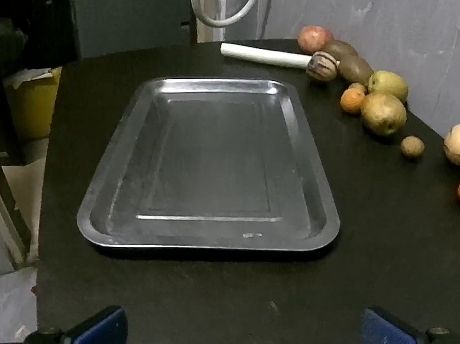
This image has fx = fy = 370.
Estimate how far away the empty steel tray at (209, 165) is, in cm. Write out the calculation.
Real size ≈ 21.4 cm
Edge pixels: (99, 162), (323, 167)
Size in the image = √((323 - 99)² + (167 - 162)²) = 224 px
Distance from the camera = focal length × real size / size in the image = 370 × 21.4 / 224 = 35.3 cm
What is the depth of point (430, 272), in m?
0.271
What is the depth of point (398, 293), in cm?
25.6
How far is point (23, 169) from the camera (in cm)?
150.7
